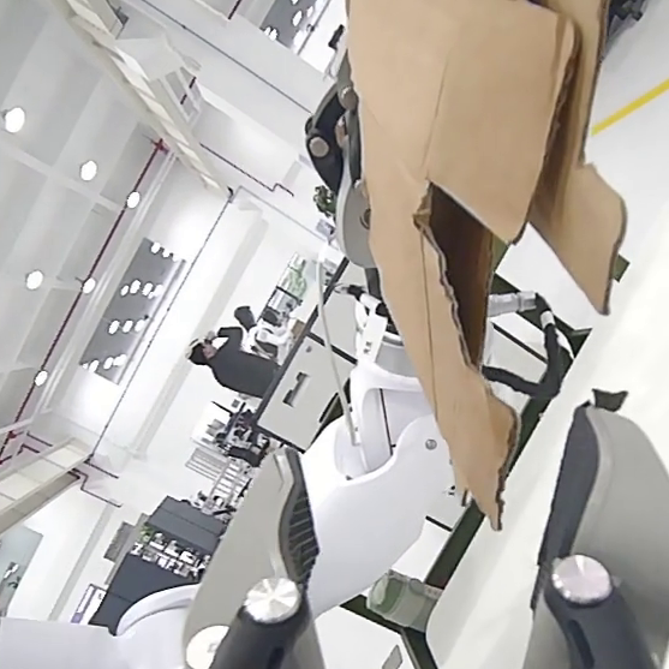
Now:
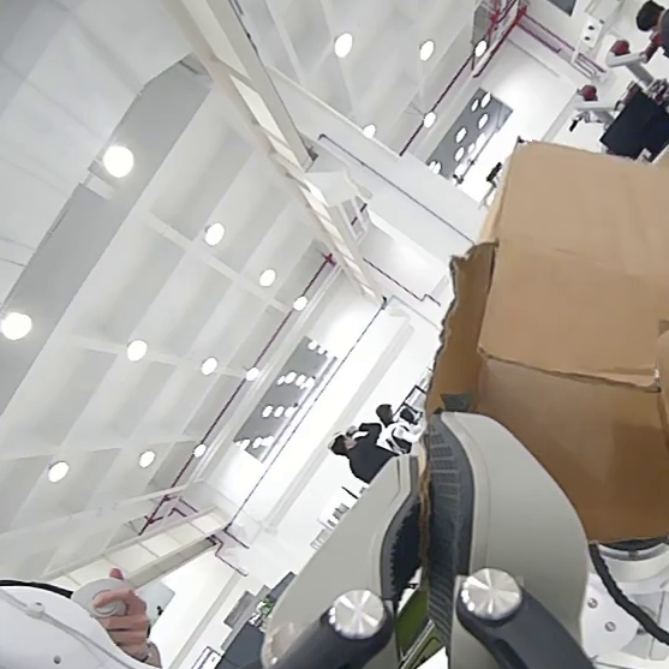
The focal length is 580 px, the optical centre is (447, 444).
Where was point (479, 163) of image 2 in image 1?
[320, 29]
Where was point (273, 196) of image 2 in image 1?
[80, 70]
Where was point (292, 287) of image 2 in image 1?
[120, 181]
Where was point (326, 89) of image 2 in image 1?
out of view
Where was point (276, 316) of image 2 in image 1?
[107, 216]
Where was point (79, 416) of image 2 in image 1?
out of view
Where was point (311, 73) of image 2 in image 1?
out of view
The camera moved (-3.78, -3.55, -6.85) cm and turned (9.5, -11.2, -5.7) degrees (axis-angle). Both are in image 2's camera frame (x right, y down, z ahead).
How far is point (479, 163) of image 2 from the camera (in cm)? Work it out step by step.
In image 1: (320, 29)
Lens distortion: too large to triangulate
Depth by eye ≈ 602.5 cm
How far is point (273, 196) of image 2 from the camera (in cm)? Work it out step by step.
In image 1: (80, 70)
Lens distortion: too large to triangulate
Depth by eye ≈ 537.9 cm
